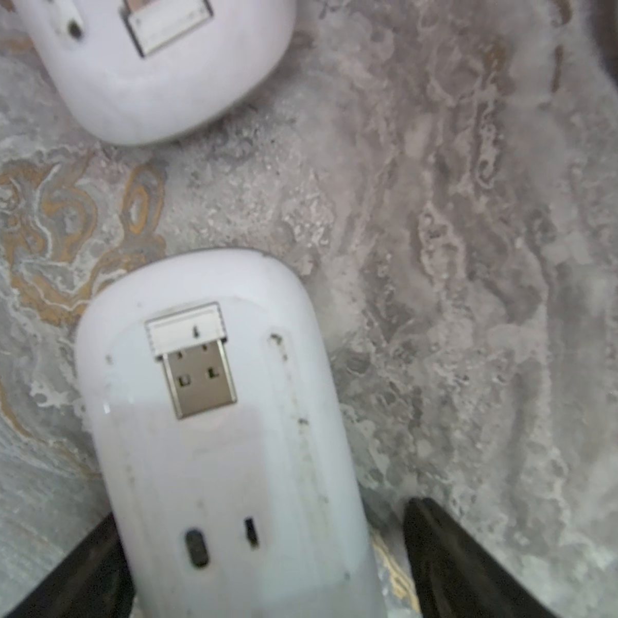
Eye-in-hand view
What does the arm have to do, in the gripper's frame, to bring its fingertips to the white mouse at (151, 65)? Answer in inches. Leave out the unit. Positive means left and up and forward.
[0.9, 3.8, 0.6]
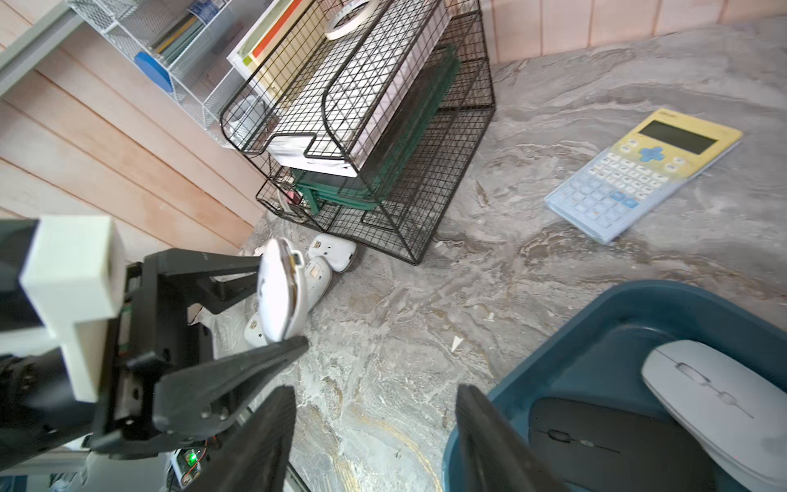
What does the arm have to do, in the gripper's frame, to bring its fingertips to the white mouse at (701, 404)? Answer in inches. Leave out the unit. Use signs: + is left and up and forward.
[-9.2, -3.9, 2.7]
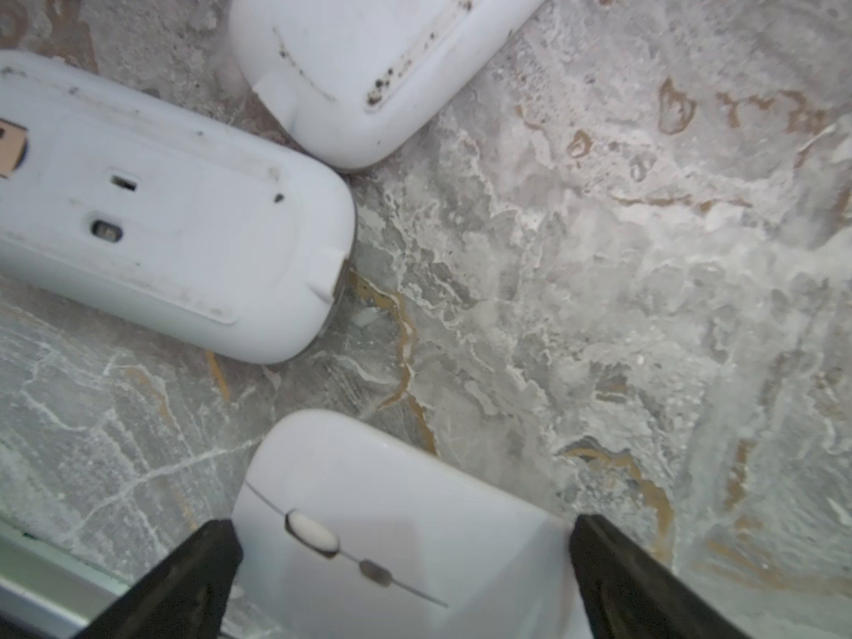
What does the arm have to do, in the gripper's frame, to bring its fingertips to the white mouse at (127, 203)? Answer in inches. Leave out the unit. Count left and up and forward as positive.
[2.6, 2.9, 1.1]
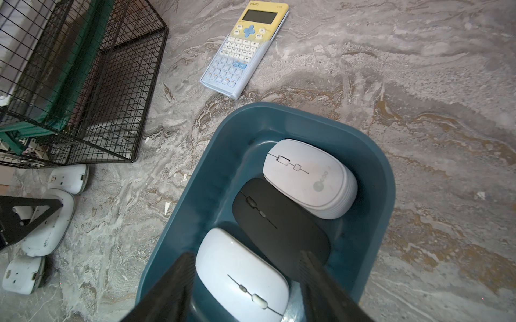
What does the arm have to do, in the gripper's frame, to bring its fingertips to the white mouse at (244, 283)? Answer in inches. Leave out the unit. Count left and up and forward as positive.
[0.1, -3.7, 1.8]
